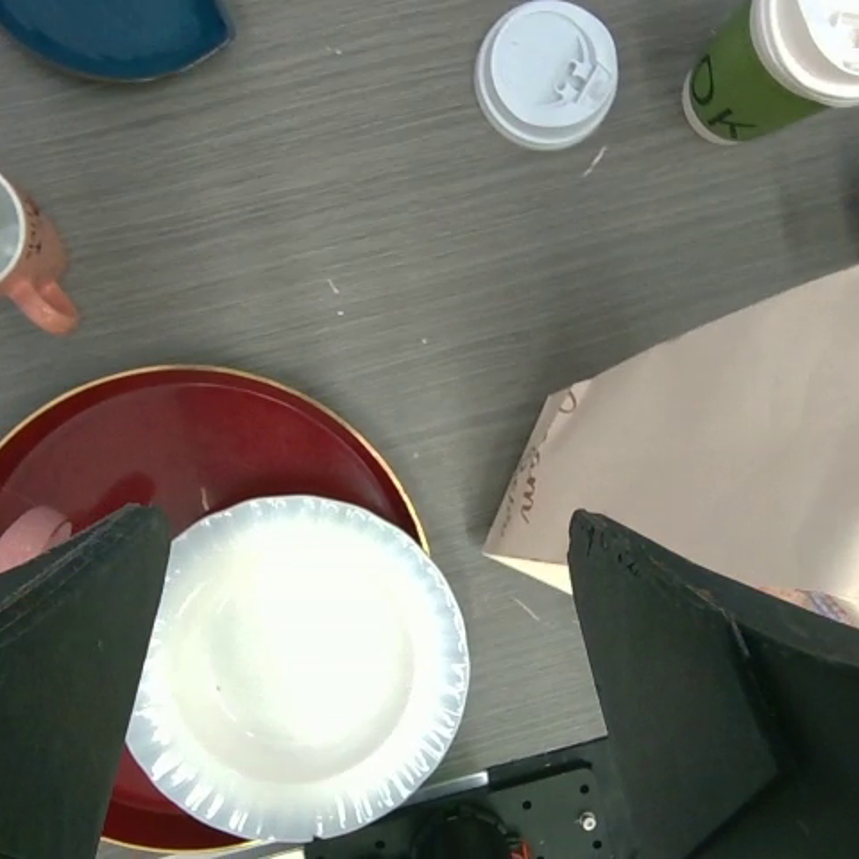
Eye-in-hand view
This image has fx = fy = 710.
Looking at the image, is the white plate seen at (x=299, y=661) situated on the gripper's left or right?
left
Is the red plate seen at (x=183, y=446) less than 57 centimeters from the gripper's fingertips?
yes
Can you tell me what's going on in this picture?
A camera looks down at a grey, wood-grained surface scattered with tableware, with dark gripper fingers reaching in from the lower edges. Round dishes overlap at the lower left, and a mug and part of another dish sit further up that side. Over on the right are a disposable cup and a large pale object with writing on its side.
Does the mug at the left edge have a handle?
Yes, its handle sticks out toward the lower right.
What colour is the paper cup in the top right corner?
The paper cup is green with a white lid.
How much further along its pointing direction must the tool tip go to reach the level of the white plate seen at (x=299, y=661)?
8.9 centimeters
